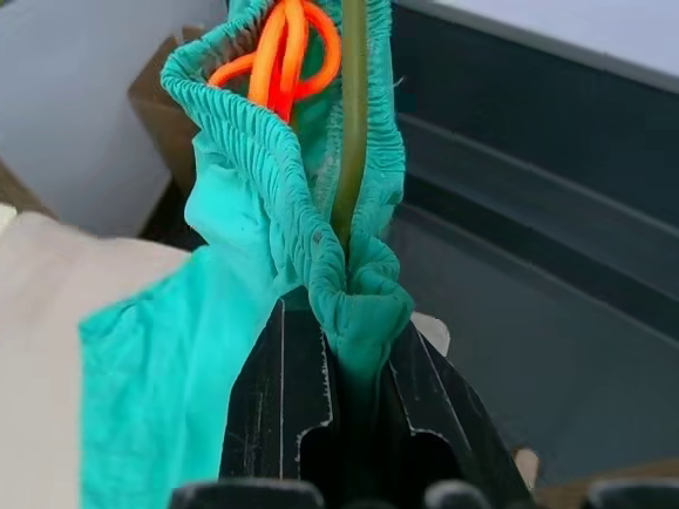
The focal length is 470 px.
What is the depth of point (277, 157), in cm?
9.6
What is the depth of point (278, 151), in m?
0.10
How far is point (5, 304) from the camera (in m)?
0.38
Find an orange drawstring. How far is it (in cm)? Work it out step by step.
Position in the image: (286, 47)
Edge pixels: (258, 40), (317, 93)
Span in pixels = sqrt((317 - 258)^2 + (93 - 40)^2) = 79 px
Real span: about 2.0 cm
Distance from the camera = focal length * real span / span in pixels = 470 * 2.0 / 79 = 11.9 cm
